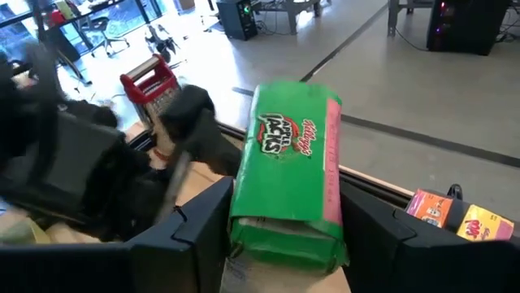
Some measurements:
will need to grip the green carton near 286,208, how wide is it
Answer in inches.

1.2

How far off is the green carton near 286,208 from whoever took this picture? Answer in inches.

2.9

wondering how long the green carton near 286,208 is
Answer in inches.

2.5

